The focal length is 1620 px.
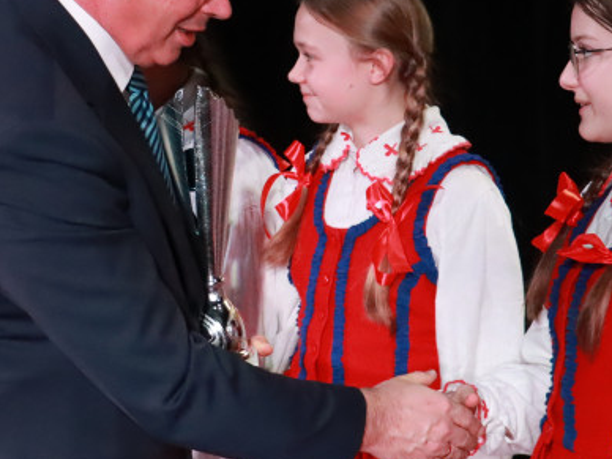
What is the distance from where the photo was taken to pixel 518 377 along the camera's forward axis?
2.51 meters

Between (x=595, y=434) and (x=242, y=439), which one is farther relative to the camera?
(x=595, y=434)

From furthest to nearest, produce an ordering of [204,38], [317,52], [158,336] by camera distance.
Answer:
1. [204,38]
2. [317,52]
3. [158,336]

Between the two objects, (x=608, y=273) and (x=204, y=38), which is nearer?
(x=608, y=273)

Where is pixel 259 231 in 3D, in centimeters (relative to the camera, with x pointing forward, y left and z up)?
(295, 9, 0)

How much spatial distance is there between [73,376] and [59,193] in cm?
25

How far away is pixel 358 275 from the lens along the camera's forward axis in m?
2.68

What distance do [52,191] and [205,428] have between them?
1.14ft

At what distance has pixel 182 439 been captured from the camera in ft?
6.44

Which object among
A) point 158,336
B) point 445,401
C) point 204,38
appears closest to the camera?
point 158,336

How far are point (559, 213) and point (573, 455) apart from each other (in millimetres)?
382

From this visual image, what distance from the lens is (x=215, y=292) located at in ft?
7.31

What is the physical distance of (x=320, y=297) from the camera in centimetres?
273

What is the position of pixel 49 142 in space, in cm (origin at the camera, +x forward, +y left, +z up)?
(187, 30, 10)

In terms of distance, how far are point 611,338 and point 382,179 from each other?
1.64 ft

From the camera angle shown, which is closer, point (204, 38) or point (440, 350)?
point (440, 350)

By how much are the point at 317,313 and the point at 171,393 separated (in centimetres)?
82

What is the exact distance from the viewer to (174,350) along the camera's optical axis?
1922 mm

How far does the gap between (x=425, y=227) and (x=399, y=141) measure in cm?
18

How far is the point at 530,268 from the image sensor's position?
17.1ft

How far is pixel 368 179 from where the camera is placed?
8.88 feet

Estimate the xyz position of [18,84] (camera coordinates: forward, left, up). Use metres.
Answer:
(1.91, 0.34, 0.17)

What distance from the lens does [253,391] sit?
6.57 ft
